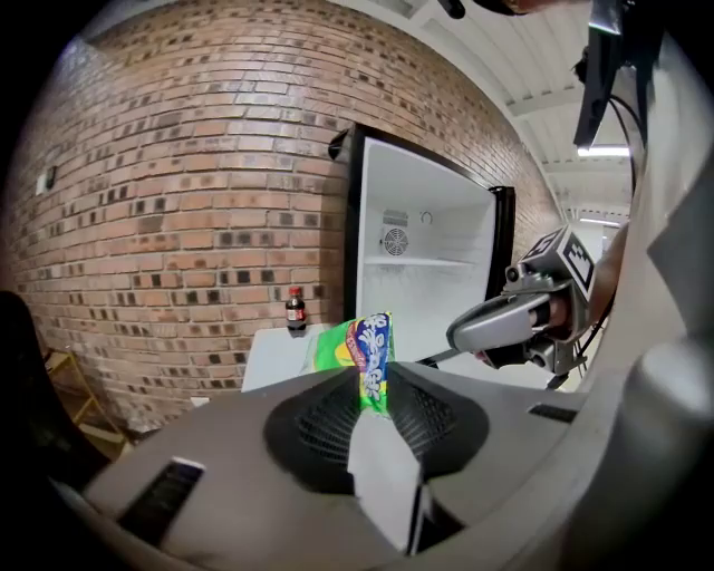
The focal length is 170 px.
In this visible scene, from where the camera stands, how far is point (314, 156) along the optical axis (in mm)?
504

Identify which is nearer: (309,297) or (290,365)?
(290,365)

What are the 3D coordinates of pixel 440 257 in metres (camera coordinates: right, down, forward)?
(0.237, -0.090, 0.526)

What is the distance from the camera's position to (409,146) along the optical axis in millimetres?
260

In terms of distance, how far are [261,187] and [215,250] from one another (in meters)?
0.251

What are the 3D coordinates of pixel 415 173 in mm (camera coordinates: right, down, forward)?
(99, -231, 307)

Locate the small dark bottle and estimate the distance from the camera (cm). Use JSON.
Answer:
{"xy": [293, 312], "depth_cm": 51.1}

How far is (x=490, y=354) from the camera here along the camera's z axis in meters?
0.156

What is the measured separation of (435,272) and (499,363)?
1.343 feet

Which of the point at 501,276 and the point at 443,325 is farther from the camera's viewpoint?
the point at 443,325

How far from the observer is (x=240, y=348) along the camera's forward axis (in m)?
0.515

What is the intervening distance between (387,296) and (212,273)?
586 mm

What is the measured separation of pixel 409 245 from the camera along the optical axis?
0.546m

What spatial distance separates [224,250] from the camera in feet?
1.455

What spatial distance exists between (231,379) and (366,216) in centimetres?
78.7

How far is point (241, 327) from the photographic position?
509mm

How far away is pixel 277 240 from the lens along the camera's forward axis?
51.7 centimetres

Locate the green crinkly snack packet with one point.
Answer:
[351,344]
